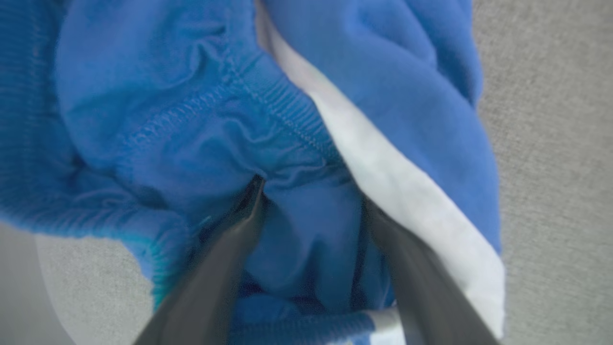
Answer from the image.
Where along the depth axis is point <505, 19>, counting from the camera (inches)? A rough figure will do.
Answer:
Roughly 3 inches
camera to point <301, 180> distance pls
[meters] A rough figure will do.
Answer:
Roughly 0.09 meters
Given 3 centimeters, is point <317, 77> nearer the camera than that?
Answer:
No
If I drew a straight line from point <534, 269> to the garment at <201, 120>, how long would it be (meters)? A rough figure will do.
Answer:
Roughly 0.15 meters
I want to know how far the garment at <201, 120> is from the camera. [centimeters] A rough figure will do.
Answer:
Roughly 9 centimeters
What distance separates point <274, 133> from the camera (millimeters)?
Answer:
Roughly 87 millimeters
